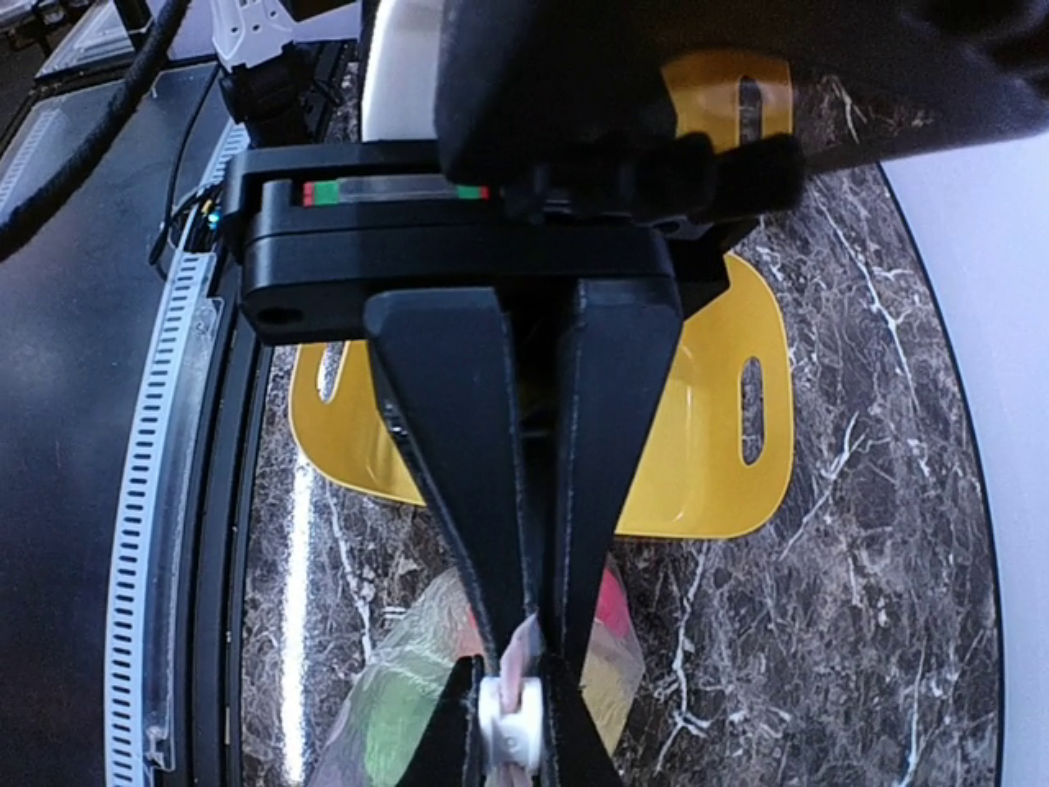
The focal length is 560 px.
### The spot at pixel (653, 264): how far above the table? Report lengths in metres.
Its height is 0.343 m.

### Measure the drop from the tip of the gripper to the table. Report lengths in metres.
The tips are 0.310 m up.

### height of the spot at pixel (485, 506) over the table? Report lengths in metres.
Its height is 0.329 m.

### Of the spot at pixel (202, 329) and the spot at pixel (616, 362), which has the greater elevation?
The spot at pixel (616, 362) is higher.

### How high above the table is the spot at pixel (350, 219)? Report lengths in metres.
Its height is 0.351 m.

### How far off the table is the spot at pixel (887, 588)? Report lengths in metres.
It's 0.000 m up.

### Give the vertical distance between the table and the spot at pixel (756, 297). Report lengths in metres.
It's 0.107 m up.

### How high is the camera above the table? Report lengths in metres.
The camera is at 0.416 m.

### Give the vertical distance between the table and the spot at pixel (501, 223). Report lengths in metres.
Its height is 0.348 m.

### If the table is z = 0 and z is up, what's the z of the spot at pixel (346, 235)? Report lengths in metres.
Its height is 0.350 m.

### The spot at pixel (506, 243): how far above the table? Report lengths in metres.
It's 0.347 m up.

